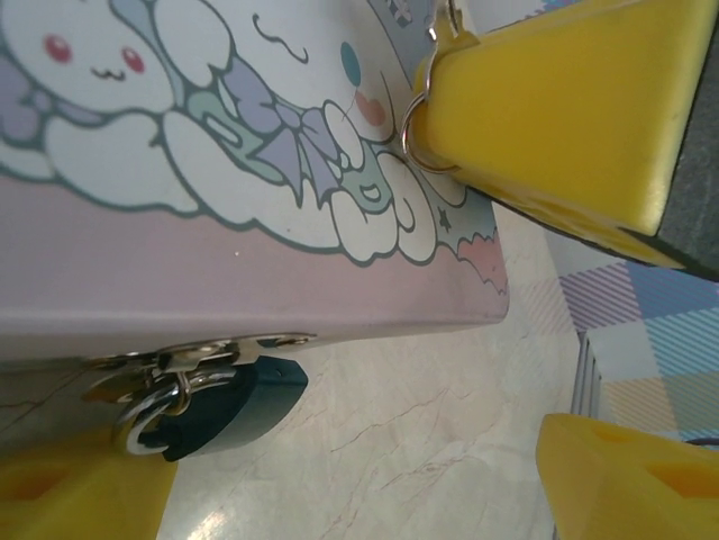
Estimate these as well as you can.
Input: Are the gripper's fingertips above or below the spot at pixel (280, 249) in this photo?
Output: Below
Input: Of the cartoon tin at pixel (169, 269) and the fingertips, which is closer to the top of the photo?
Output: The cartoon tin at pixel (169, 269)
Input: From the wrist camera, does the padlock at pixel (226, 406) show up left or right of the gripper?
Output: Left
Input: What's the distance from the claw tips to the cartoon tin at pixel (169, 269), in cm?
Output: About 6.7 cm
